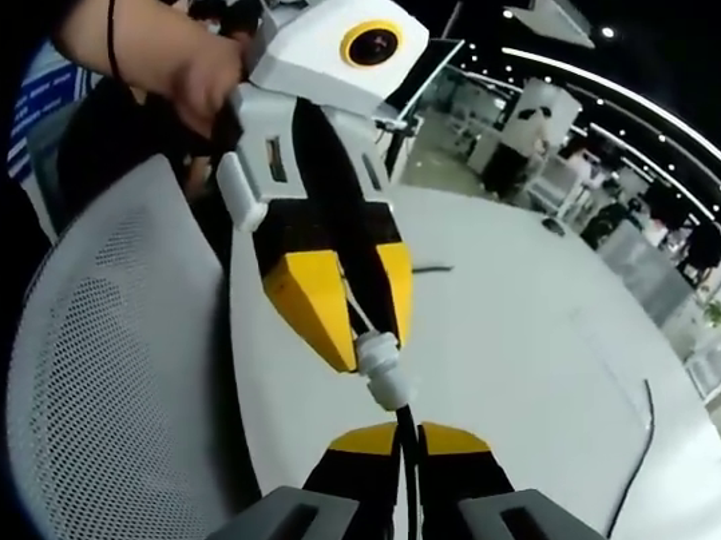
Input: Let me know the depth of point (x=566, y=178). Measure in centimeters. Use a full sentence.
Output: As far as I can tell, point (x=566, y=178) is 215.2cm from the camera.
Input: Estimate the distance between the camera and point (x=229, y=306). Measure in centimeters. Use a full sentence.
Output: Point (x=229, y=306) sits 30.5cm from the camera.
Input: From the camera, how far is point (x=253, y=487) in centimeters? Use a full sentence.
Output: The estimated depth of point (x=253, y=487) from the camera is 17.2cm.
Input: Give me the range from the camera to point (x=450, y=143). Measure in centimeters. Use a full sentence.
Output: From the viewpoint of this photo, point (x=450, y=143) is 444.3cm away.
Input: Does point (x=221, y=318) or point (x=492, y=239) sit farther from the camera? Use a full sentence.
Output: Between point (x=221, y=318) and point (x=492, y=239), the one lying at greater depth is point (x=492, y=239).
